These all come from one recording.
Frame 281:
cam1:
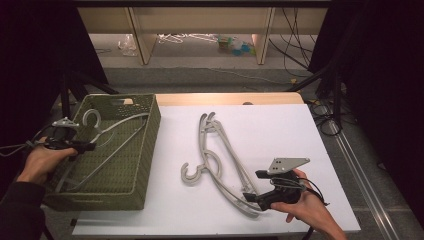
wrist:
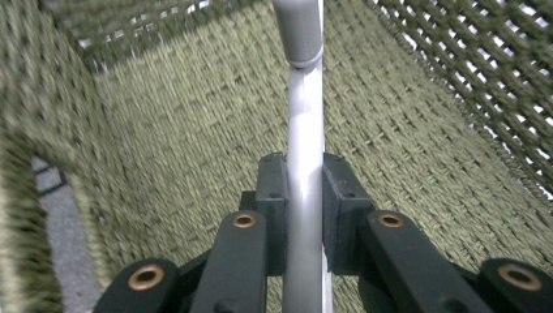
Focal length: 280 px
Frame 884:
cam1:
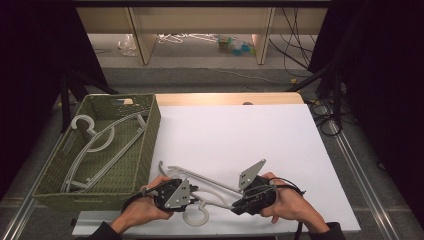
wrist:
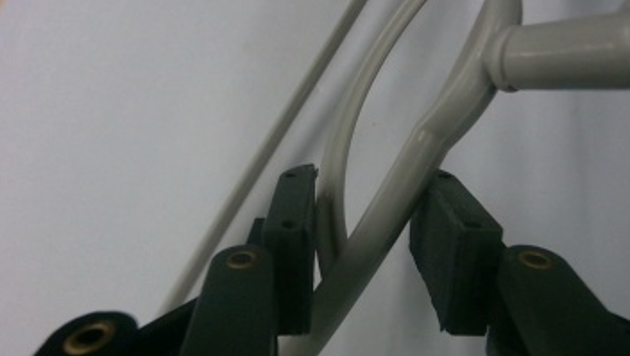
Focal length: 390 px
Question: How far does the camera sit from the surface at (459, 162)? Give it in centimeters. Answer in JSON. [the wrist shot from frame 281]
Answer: {"result_cm": 20.5}

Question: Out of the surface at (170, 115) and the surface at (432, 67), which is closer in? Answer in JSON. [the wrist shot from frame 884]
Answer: {"result": "surface at (432, 67)"}

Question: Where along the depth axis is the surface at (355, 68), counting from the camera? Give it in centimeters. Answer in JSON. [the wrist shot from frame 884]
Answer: {"result_cm": 19.1}

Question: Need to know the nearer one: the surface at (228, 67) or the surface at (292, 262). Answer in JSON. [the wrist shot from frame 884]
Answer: {"result": "surface at (292, 262)"}

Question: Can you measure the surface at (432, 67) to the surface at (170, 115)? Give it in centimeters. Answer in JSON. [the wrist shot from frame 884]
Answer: {"result_cm": 14.8}

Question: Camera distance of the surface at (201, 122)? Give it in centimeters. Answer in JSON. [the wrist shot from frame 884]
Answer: {"result_cm": 21.7}

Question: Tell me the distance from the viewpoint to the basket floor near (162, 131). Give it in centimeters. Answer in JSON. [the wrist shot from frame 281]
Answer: {"result_cm": 22.1}

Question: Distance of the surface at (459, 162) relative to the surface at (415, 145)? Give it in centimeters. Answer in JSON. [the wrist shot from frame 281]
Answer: {"result_cm": 3.3}

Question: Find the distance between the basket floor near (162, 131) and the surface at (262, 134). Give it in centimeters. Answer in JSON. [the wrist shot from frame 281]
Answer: {"result_cm": 7.9}

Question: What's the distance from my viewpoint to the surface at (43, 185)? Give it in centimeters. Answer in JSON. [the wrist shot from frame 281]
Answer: {"result_cm": 11.2}

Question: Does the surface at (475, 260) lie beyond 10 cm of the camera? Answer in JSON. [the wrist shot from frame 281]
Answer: {"result": true}

